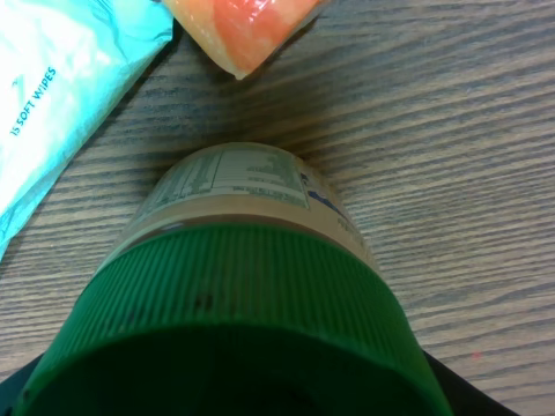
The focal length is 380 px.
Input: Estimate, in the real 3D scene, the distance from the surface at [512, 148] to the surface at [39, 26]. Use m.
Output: The distance is about 0.139 meters.
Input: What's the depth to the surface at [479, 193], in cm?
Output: It's about 13.1 centimeters away.
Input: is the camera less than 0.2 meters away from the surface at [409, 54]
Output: yes
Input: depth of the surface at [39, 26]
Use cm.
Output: Maybe 8.4 centimeters.
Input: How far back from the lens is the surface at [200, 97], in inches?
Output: 4.4 inches, roughly.
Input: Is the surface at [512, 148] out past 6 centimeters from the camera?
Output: yes
